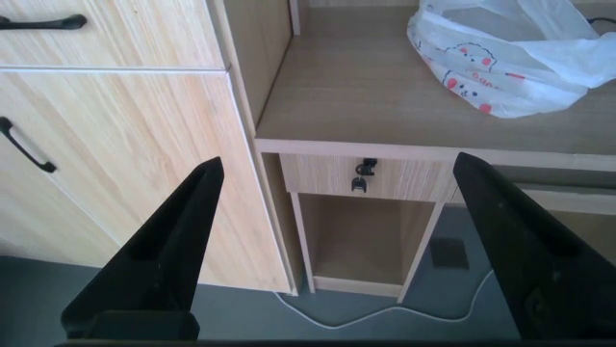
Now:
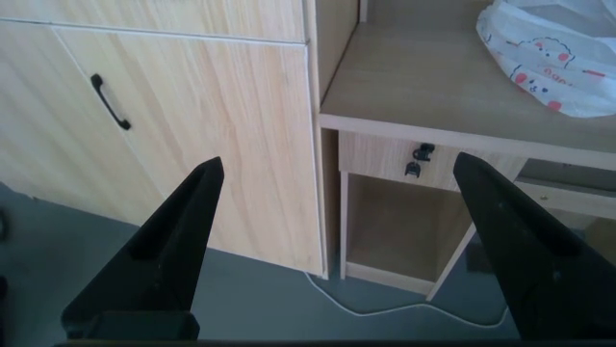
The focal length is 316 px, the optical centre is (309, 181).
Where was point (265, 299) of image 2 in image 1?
[235, 326]
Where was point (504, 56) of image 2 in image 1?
[435, 62]
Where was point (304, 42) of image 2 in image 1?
[224, 69]
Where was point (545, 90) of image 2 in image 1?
[475, 93]
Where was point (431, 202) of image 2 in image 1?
[391, 204]
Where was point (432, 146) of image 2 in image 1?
[374, 161]
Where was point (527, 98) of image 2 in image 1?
[460, 103]
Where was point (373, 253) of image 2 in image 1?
[340, 263]
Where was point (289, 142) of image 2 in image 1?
[229, 169]
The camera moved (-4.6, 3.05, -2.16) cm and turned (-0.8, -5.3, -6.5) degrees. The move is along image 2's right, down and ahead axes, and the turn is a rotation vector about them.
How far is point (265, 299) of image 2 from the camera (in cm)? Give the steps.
Same point in image 1: (235, 326)
Lens distortion: small
Corrected for the turn = (235, 326) rotated by (0.8, 5.3, 6.5) degrees = (250, 311)
Shift in x = 250 - 265 = -15 px
Pixels from centre = 250 - 309 = -59 px
Depth = (focal length * move right - pixels from centre * move ahead) / shift = (316 * (-4.6) - (-59) * (-2.16)) / (-15) = (-1453.6 - 127.44) / (-15) = -1581.04 / (-15) = 105.4 cm
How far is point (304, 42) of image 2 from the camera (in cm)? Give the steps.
Same point in image 1: (224, 69)
Lens distortion: small
Corrected for the turn = (224, 69) rotated by (0.8, 5.3, 6.5) degrees = (267, 59)
Shift in x = 267 - 304 = -37 px
Pixels from centre = 267 - 309 = -42 px
Depth = (focal length * move right - pixels from centre * move ahead) / shift = (316 * (-4.6) - (-42) * (-2.16)) / (-37) = (-1453.6 - 90.72) / (-37) = -1544.32 / (-37) = 41.7 cm
